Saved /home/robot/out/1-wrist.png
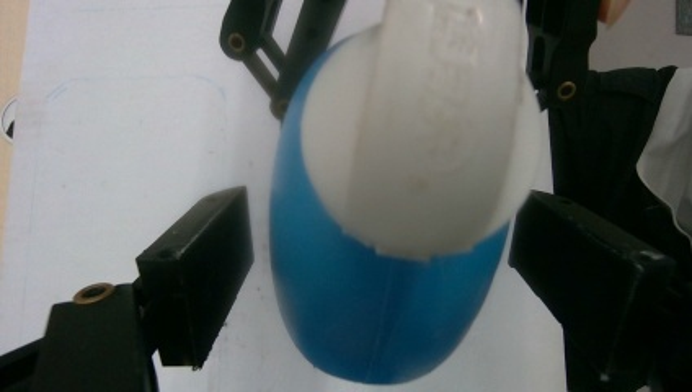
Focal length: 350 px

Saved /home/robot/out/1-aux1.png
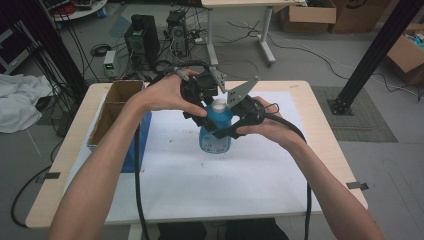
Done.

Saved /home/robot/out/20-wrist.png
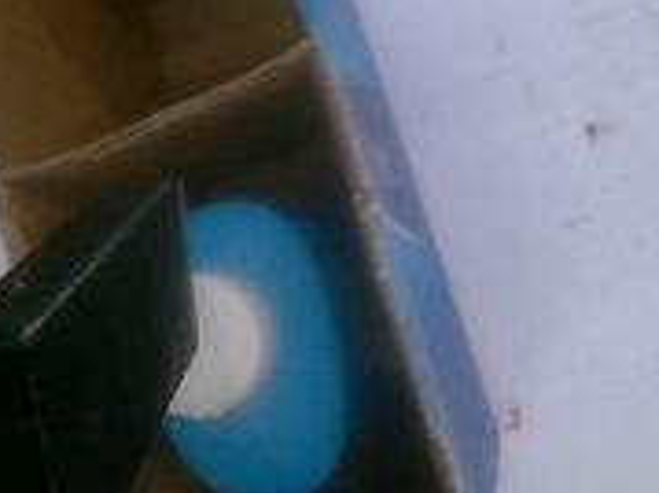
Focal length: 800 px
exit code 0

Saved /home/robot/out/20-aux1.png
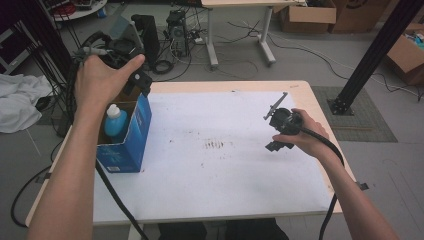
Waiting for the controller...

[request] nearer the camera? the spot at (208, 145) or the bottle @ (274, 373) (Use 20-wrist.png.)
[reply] bottle @ (274, 373)
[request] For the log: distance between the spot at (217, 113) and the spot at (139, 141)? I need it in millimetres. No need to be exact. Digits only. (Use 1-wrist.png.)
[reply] 79
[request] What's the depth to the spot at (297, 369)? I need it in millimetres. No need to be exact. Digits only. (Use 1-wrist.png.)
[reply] 301
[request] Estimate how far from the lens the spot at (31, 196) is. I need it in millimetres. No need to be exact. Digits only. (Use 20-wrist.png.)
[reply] 230
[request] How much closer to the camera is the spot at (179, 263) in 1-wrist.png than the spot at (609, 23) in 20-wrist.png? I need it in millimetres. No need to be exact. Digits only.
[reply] 277
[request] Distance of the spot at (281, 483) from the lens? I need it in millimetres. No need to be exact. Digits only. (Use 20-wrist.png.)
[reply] 224
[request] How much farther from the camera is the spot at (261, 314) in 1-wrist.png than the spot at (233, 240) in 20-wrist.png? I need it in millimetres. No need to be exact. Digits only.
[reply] 87
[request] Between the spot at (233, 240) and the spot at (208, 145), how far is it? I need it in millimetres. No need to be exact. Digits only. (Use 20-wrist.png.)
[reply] 52
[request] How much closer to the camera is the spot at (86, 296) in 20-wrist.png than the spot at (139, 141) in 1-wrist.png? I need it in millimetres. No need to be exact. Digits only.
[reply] 254
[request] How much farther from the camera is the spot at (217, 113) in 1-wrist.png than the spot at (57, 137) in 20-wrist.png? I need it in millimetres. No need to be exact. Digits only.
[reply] 75
